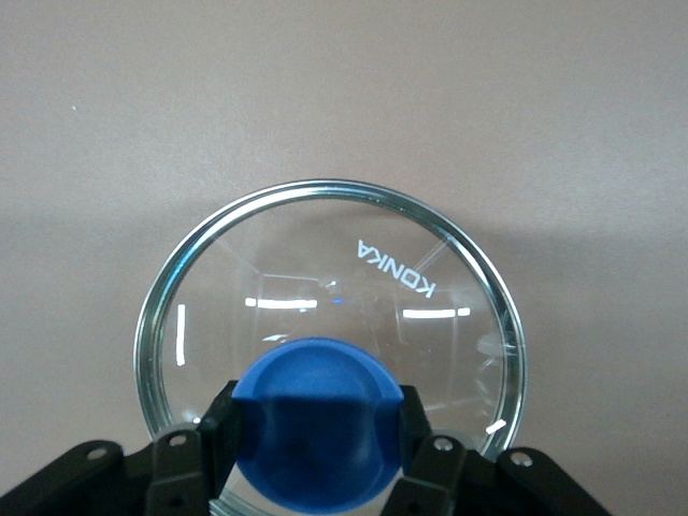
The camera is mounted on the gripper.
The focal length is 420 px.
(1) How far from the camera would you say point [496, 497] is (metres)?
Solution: 0.102 m
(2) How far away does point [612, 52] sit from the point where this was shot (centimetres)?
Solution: 25.3 cm
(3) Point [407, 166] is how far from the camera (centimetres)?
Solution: 26.3 cm
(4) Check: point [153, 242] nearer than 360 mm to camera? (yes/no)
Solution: yes
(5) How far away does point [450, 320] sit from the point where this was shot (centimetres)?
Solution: 25.7 cm
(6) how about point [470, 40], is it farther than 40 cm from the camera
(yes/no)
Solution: no
